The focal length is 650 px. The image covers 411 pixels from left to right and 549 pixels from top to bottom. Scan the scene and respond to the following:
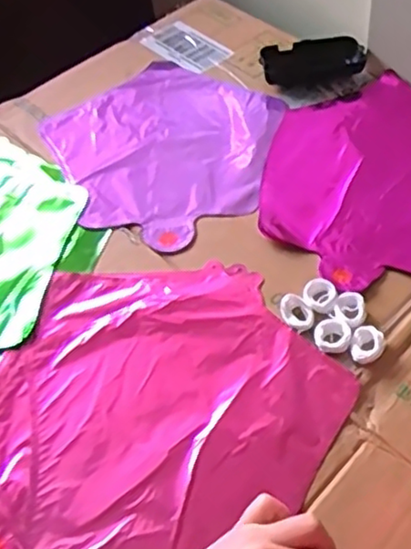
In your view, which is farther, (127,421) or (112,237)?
(112,237)

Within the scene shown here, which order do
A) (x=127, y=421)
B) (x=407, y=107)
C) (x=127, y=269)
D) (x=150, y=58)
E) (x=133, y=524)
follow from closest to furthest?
(x=133, y=524), (x=127, y=421), (x=127, y=269), (x=407, y=107), (x=150, y=58)

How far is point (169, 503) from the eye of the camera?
17.32 inches

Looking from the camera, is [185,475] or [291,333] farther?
[291,333]

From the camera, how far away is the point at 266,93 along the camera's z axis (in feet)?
2.30

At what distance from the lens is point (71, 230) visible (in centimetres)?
59.0

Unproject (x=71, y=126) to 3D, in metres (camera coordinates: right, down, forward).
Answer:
(-0.138, -0.156, 0.695)

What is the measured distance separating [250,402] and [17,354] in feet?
0.62

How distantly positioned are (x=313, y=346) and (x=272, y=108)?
30.0 cm

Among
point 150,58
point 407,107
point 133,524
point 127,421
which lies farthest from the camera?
point 150,58

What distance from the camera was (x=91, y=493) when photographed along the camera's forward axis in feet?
1.48

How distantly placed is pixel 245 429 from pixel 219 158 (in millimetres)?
287

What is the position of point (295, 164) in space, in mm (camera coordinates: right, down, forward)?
(89, -107, 623)

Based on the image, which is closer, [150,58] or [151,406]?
[151,406]

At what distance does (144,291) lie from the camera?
1.790 ft

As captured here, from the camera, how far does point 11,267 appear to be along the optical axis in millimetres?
587

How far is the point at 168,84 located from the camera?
72.5 cm

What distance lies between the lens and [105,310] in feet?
1.77

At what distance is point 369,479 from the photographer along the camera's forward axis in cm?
43.7

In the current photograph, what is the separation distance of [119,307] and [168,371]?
7.3cm

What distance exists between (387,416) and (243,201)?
0.24 metres

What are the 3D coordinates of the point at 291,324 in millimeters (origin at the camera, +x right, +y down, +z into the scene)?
(68, 39, 507)

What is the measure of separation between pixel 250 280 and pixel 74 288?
0.15 m
